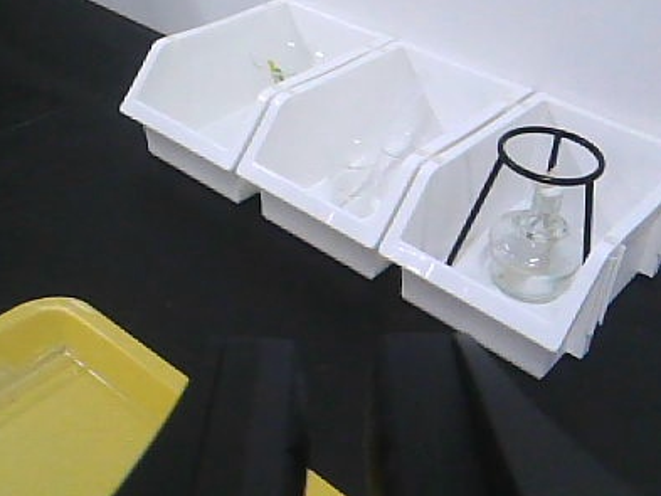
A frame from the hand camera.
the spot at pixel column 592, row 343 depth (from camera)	652 millimetres.
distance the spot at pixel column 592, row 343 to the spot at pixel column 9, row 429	424 millimetres.
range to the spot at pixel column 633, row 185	695 millimetres.
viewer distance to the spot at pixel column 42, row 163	803 millimetres.
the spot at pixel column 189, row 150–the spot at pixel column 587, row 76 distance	357 millimetres.
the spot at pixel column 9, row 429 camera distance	558 millimetres.
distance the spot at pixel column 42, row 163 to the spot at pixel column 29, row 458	349 millimetres.
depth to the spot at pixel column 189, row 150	740 millimetres.
